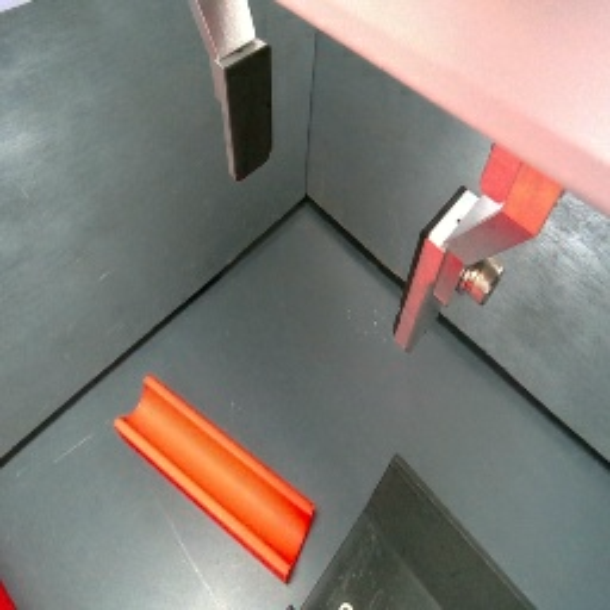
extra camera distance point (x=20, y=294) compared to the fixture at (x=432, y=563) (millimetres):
42
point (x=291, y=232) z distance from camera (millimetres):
395
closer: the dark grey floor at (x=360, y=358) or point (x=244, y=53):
point (x=244, y=53)
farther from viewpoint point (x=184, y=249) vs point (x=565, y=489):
point (x=184, y=249)
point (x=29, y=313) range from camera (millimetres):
282
